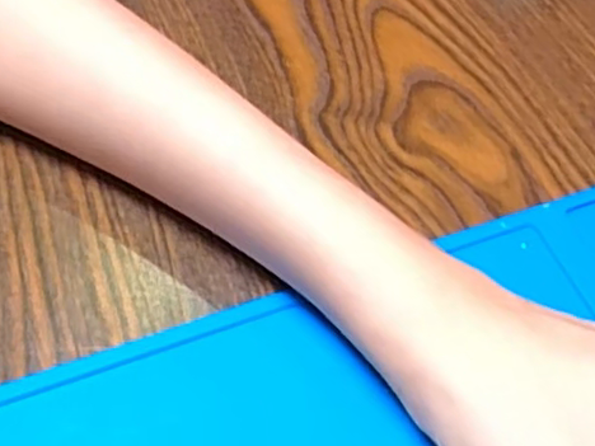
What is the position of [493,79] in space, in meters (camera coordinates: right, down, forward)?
(0.079, -0.058, 0.305)

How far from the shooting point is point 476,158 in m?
0.283

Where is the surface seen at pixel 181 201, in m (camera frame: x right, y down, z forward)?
(-0.036, -0.007, 0.244)

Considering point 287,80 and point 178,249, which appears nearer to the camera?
point 178,249

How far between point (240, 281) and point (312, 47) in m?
0.114

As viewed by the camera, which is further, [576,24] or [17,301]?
[576,24]

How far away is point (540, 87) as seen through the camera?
30.3 cm

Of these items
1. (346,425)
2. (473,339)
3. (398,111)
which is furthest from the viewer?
(398,111)

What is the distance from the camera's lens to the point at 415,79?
12.10 inches

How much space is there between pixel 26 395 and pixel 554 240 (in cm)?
17.5

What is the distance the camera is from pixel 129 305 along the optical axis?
0.251 metres

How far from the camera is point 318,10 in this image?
33.2cm

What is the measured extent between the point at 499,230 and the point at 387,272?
0.252ft

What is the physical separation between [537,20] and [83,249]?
209mm

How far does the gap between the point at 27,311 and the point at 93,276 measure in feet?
0.074

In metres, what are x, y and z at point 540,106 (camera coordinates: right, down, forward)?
(0.096, -0.046, 0.297)

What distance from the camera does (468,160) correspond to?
0.282 metres

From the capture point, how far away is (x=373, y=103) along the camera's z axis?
299 mm

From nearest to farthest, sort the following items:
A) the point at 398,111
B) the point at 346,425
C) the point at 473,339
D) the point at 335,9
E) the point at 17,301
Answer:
1. the point at 473,339
2. the point at 346,425
3. the point at 17,301
4. the point at 398,111
5. the point at 335,9

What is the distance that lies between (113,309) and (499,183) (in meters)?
0.140

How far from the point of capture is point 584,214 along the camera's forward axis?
0.264 metres

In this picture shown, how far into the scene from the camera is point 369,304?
19.9 centimetres

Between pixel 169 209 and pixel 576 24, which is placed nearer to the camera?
pixel 169 209
